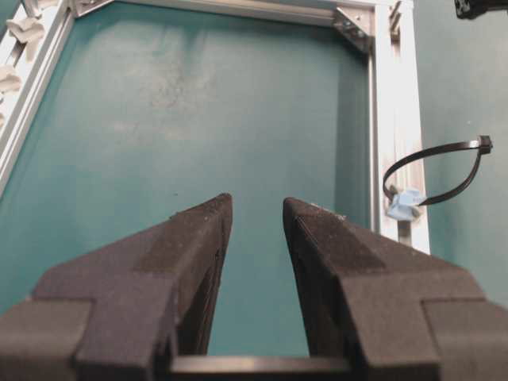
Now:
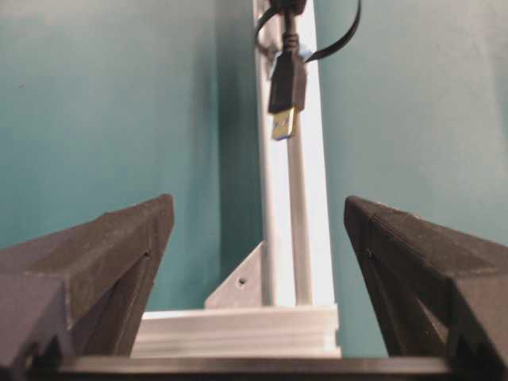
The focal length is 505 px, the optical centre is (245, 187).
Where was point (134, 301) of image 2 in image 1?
on the gripper
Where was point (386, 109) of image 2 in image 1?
[480, 255]
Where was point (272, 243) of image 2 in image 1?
hidden
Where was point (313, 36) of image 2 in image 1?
[423, 185]
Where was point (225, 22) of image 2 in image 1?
[345, 166]
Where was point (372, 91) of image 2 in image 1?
[467, 238]
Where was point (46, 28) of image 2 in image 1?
[201, 152]
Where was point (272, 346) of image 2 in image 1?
out of view
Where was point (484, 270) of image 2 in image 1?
on the gripper
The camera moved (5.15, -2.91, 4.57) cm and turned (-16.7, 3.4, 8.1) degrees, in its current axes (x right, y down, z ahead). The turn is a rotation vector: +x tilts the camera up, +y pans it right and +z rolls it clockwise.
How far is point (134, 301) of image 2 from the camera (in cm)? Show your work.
Same point in image 1: it moves with the camera, so can't triangulate
Depth ≈ 12.5 cm
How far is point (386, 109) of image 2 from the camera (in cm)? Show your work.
Same point in image 1: (480, 255)
Lens distortion: small
Without the rotation = (480, 255) rotated by (16.7, -3.4, -8.1) degrees = (444, 76)
Shift in x = 444 - 386 = 58 px
Pixels from centre = 444 - 245 = 199 px
Depth = (focal length * move right - pixels from centre * move ahead) / shift = (505 * 5.15 - 199 * 4.57) / 58 = (2600.75 - 909.43) / 58 = 1691.32 / 58 = 29.2 cm
